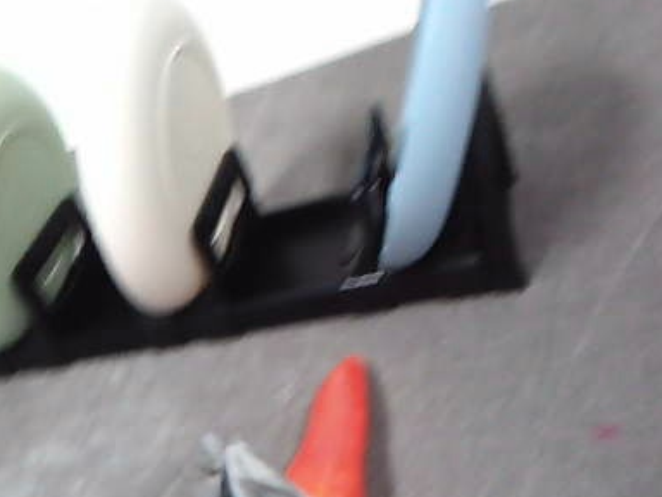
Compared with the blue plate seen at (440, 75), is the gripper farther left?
yes
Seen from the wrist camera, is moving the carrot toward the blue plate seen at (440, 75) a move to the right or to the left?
right
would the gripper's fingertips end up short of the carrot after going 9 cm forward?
yes
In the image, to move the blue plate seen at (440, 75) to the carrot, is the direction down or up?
down
